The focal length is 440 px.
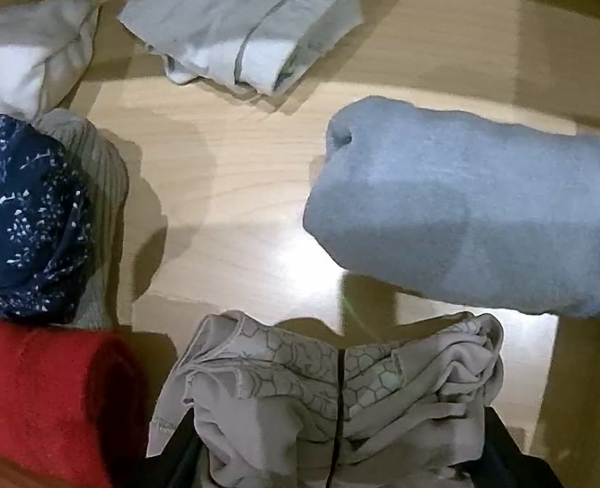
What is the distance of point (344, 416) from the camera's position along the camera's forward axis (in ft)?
0.302

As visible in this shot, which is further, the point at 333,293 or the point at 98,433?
the point at 333,293

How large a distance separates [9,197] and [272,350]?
0.293ft

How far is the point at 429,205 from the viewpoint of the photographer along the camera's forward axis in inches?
3.66

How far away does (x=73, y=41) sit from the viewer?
0.162 metres

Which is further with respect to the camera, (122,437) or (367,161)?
(122,437)

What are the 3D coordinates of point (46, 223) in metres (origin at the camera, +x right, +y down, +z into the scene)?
(-0.075, -0.008, 0.117)

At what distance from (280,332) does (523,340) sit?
0.268ft

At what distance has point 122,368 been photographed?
136mm

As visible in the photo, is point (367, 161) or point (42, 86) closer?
point (367, 161)

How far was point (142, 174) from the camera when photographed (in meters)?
0.165

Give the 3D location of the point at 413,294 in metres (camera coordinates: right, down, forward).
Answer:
(0.036, 0.016, 0.138)

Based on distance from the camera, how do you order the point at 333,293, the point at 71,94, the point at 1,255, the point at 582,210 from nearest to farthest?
1. the point at 582,210
2. the point at 1,255
3. the point at 333,293
4. the point at 71,94

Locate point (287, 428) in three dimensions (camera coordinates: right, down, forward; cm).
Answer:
(-0.3, 3.7, 8.5)

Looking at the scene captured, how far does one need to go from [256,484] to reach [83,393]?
62mm

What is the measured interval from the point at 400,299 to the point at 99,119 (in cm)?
14.3

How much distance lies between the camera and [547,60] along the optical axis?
0.138 meters

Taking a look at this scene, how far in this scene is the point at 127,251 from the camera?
16.3 cm

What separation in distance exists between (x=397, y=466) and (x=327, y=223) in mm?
57

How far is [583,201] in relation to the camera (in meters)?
0.083

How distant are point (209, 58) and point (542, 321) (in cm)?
14.3

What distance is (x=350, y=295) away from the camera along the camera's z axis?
14.3cm

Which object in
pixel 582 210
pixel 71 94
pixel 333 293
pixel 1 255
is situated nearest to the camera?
pixel 582 210
